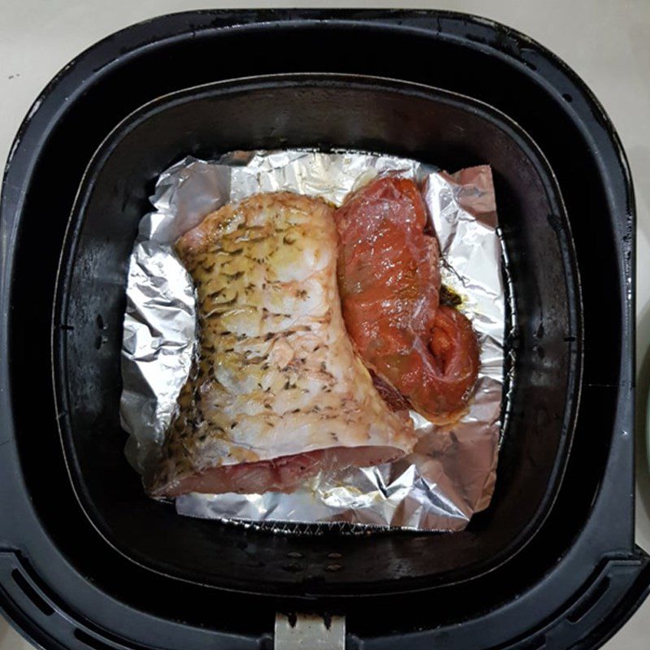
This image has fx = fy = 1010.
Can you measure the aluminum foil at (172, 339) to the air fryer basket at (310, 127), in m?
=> Just about 0.109 metres.
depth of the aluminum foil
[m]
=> 0.436 metres from the camera.
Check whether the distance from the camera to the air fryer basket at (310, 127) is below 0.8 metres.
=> Yes.
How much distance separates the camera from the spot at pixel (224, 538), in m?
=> The depth is 0.419 metres.
